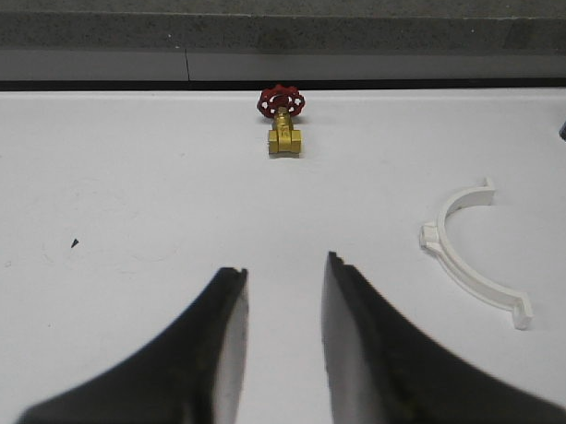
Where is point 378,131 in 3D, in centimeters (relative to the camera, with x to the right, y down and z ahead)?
(10.8, -9.2, 50.9)

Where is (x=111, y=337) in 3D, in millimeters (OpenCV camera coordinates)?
(-125, 91, 337)

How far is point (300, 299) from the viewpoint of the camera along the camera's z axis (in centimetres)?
36.4

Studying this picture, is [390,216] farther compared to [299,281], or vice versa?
[390,216]

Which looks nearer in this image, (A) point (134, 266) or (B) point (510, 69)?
(A) point (134, 266)

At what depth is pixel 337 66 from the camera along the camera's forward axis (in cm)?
54.7

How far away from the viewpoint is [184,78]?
546 mm

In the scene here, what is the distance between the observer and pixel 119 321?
345mm

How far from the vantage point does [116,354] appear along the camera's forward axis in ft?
1.078

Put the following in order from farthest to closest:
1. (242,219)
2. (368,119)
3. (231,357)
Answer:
(368,119)
(242,219)
(231,357)

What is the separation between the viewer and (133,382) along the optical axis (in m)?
0.067

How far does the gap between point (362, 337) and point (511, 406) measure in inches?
1.05

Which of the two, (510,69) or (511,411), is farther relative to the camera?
(510,69)

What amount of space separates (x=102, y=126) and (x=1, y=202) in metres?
0.129

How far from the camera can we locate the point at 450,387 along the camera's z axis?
67 mm

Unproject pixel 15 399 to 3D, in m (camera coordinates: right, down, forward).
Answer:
(-0.176, 0.123, 0.306)

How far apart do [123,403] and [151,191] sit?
392mm

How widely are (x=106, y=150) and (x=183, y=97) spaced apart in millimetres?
120

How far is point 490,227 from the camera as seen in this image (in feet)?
1.378

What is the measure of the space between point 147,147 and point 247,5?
0.626 ft

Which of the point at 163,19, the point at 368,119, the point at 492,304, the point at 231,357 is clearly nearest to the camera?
the point at 231,357

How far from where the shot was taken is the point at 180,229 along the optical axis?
406 mm

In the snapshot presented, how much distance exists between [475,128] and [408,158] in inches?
3.95
